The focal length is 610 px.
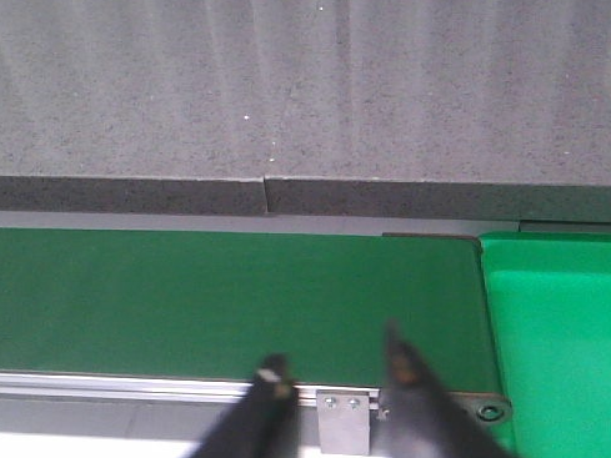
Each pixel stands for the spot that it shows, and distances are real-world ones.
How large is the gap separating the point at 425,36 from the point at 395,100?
0.596 feet

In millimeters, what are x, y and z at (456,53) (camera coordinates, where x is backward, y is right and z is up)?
(-726, 180, 209)

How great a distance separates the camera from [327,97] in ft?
2.13

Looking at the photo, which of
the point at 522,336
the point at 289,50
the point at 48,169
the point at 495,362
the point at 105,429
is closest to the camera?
the point at 495,362

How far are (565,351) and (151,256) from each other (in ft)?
1.10

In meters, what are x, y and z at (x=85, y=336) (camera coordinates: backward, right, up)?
(-0.431, -0.151, -0.074)

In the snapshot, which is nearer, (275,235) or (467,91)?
(275,235)

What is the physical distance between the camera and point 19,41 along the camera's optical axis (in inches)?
32.21

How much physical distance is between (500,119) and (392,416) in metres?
0.55

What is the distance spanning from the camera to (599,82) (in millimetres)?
641

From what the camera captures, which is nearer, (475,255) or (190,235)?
(475,255)

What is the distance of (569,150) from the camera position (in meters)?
0.54

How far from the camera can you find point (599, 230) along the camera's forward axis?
532 mm

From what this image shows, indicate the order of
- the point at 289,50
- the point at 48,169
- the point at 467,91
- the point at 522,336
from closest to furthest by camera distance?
the point at 522,336 < the point at 48,169 < the point at 467,91 < the point at 289,50

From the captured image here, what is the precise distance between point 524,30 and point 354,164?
0.38m

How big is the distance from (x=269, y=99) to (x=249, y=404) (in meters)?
0.58

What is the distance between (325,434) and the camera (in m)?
0.41

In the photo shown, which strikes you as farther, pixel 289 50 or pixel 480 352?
pixel 289 50

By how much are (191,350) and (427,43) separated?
51.3cm

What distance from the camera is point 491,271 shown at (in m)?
0.55

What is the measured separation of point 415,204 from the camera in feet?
1.74

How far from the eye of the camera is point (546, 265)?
21.50 inches

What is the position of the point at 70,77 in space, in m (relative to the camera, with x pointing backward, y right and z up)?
(-0.720, -0.268, 0.173)
